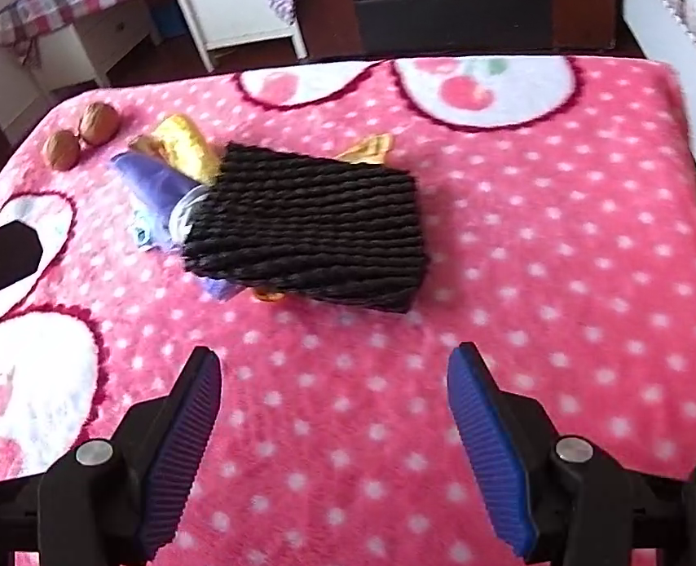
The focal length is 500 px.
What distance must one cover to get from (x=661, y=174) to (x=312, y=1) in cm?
131.5

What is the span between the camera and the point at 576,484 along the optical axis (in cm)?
7.0

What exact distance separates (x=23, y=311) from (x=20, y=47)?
199.8cm

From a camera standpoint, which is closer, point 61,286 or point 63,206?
point 61,286

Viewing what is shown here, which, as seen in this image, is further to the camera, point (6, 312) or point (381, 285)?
point (6, 312)

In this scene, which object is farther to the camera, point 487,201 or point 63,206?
point 63,206

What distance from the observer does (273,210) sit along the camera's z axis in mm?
213

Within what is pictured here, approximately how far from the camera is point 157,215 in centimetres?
22.7

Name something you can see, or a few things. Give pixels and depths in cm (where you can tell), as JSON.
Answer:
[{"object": "black ridged foam net", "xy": [308, 237]}, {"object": "purple wrapper", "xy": [153, 182], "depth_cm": 22.9}]

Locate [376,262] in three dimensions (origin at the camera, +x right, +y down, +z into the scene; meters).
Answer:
(0.011, -0.008, 0.201)

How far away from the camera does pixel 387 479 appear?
6.44 inches

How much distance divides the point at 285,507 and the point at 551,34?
4.447 feet

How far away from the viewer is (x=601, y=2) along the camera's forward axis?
1033 mm

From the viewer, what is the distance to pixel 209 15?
1.438 meters

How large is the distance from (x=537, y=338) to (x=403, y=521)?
0.277 ft

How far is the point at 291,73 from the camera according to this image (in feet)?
1.103

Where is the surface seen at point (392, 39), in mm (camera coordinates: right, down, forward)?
(128, -678, 1289)

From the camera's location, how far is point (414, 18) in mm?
1216
